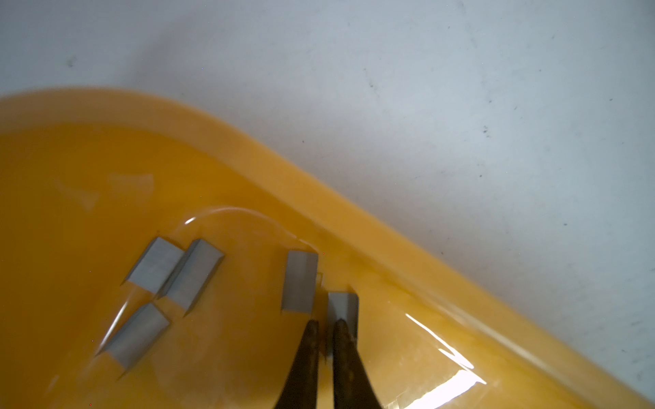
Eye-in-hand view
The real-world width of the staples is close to 13 millimeters.
